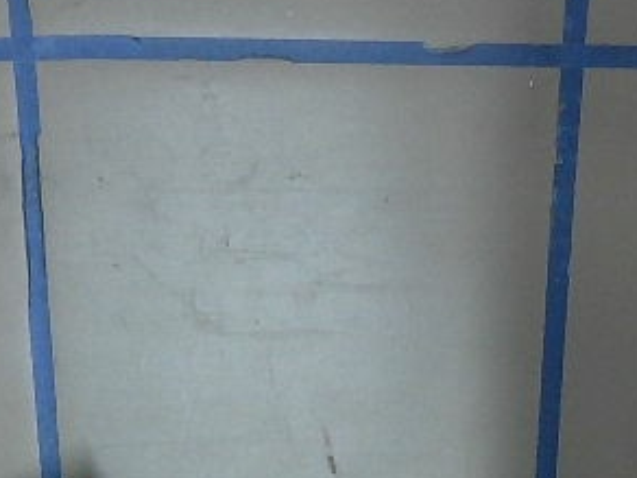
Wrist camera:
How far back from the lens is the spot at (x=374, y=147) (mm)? ~452 millimetres
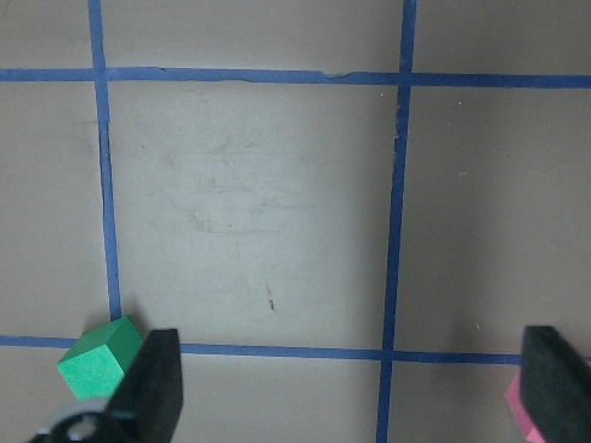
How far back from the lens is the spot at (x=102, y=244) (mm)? ~489 millimetres
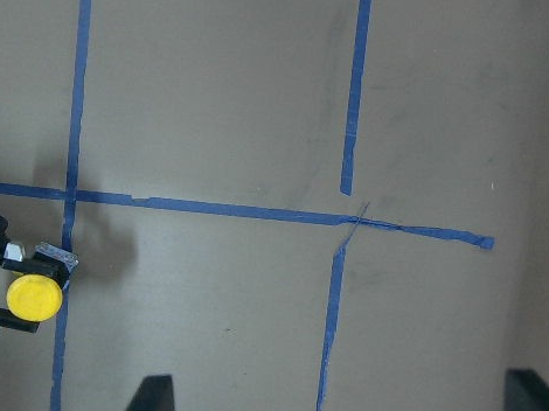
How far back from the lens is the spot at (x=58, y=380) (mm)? ~506 millimetres
